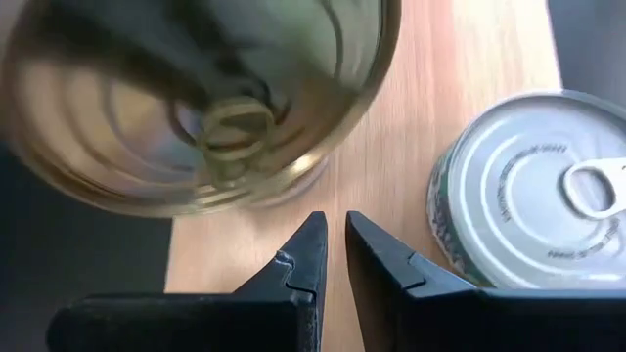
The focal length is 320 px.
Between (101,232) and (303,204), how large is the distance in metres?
0.14

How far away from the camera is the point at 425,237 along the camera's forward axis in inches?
6.24

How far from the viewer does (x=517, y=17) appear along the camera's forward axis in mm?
191

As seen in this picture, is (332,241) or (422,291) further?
(332,241)

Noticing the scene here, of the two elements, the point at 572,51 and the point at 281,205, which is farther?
the point at 572,51

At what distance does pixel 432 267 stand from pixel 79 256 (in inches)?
9.06

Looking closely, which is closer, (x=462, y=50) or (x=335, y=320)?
(x=335, y=320)

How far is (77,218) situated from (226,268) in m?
0.13

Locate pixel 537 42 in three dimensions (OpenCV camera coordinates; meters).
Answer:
(0.134, -0.080, 0.187)

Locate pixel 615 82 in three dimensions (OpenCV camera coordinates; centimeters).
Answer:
(21.2, -6.6, 22.0)

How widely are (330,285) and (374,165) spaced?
0.216 feet

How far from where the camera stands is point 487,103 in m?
0.18

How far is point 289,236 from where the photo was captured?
0.536ft

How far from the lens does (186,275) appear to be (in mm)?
162

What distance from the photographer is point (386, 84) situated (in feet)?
0.60

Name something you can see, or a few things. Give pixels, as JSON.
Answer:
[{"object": "silver tin", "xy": [534, 186]}]

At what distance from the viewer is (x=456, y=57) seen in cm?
18.5

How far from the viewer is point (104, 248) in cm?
20.8
